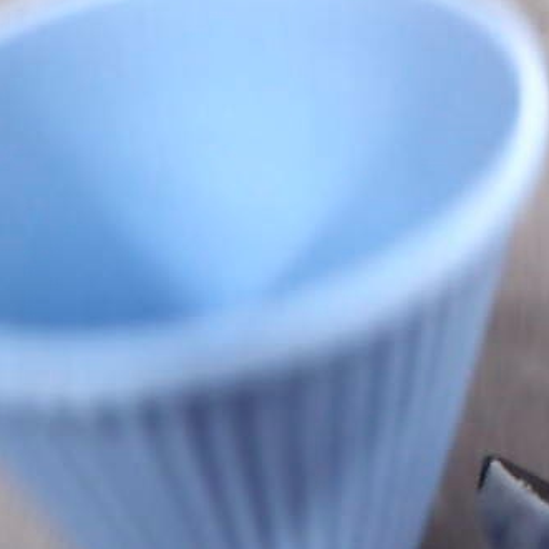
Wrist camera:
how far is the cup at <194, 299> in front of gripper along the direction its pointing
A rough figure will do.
1 in
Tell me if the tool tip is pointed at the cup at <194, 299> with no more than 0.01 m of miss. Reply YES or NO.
NO
